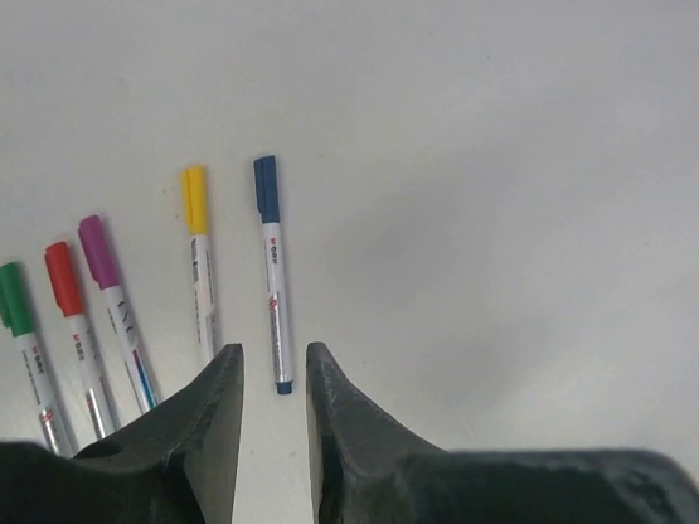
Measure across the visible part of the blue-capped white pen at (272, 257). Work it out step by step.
Real span ≈ 14.0 cm
Endpoints: (264, 157), (283, 394)
Span in pixels = √((283 − 264)² + (394 − 157)²) = 238 px
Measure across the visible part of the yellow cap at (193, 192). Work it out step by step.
Real span ≈ 4.0 cm
Endpoints: (192, 167), (196, 235)
Span in pixels = √((196 − 192)² + (235 − 167)²) = 68 px
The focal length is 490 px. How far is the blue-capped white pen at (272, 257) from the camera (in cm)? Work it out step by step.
Distance = focal length × real span ÷ span in pixels = 490 × 14.0 ÷ 238 = 28.8 cm
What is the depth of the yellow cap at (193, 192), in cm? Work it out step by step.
Distance = focal length × real span ÷ span in pixels = 490 × 4.0 ÷ 68 = 28.8 cm
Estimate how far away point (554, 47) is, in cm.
32.9
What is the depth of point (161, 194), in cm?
29.0
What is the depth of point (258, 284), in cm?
29.3
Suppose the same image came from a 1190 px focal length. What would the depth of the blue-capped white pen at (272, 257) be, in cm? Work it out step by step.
Distance = focal length × real span ÷ span in pixels = 1190 × 14.0 ÷ 238 = 70.0 cm
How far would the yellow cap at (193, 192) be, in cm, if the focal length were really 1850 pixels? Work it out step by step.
Distance = focal length × real span ÷ span in pixels = 1850 × 4.0 ÷ 68 = 108.8 cm
